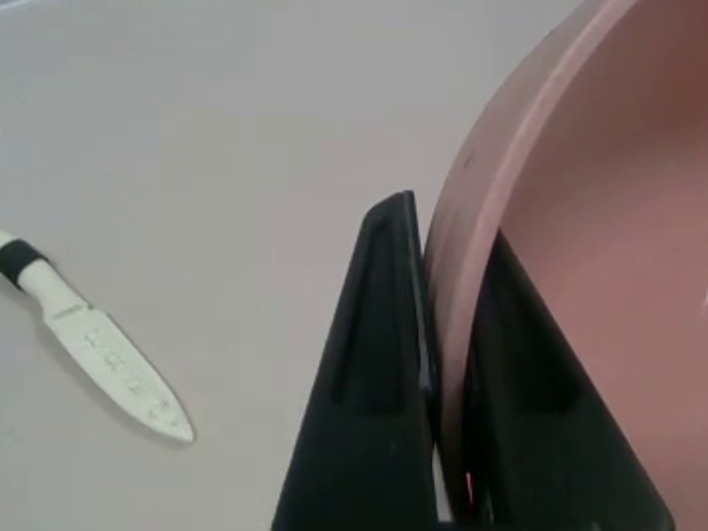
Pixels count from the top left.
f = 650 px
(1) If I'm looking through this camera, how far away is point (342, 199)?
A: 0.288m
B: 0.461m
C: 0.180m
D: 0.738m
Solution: B
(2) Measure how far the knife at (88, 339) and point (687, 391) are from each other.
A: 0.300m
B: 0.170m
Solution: A
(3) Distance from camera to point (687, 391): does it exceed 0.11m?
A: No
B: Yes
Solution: B
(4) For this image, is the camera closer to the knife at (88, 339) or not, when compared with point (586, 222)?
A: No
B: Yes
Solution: A
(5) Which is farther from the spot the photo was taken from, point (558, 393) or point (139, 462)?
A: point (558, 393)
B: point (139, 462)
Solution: B
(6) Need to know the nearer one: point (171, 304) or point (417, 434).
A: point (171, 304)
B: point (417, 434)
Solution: B
